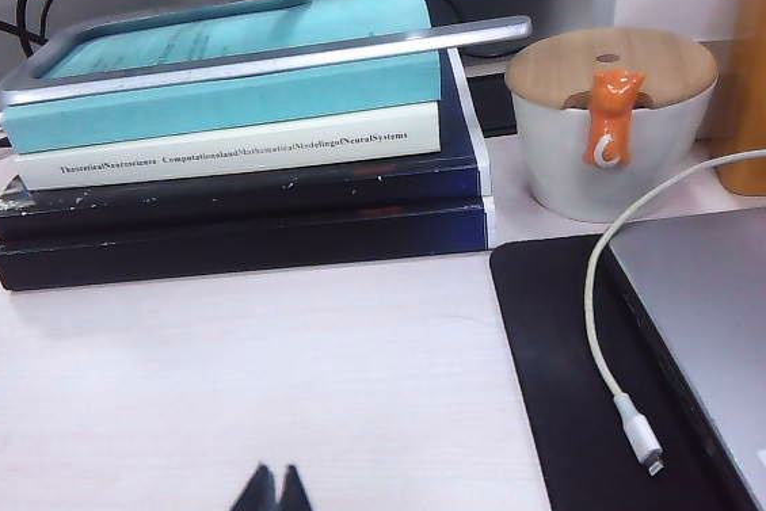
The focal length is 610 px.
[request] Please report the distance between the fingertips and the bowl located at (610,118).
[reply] 26.0 centimetres.
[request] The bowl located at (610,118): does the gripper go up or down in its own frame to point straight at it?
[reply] Down.
